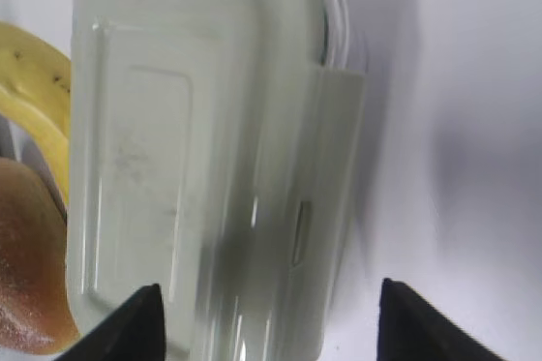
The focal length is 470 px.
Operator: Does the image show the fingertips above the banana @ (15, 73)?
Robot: No
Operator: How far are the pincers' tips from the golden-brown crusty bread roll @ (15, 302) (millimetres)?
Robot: 177 mm
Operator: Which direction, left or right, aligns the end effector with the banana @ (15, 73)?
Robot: Left
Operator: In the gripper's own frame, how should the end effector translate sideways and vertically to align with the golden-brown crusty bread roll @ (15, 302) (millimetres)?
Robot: Left: 126 mm, down: 67 mm
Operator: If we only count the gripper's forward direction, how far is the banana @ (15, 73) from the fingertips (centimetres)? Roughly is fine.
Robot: 11 cm
